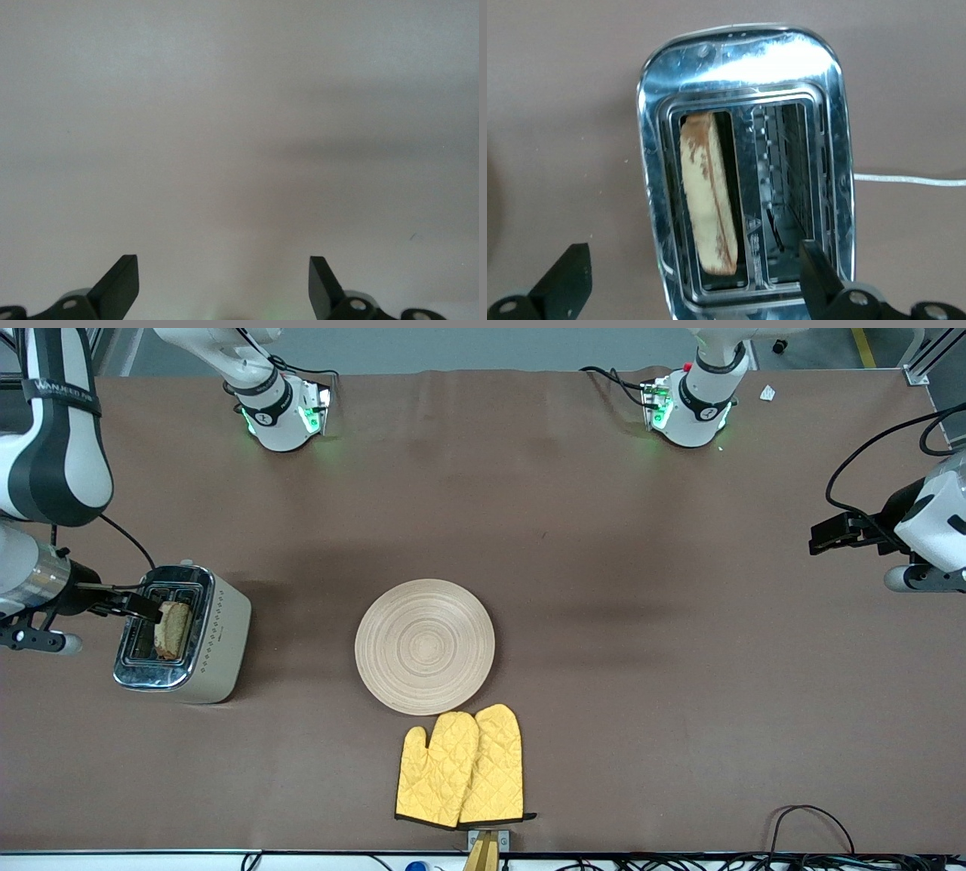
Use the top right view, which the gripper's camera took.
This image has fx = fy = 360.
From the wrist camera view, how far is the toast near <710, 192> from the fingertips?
5.1 cm
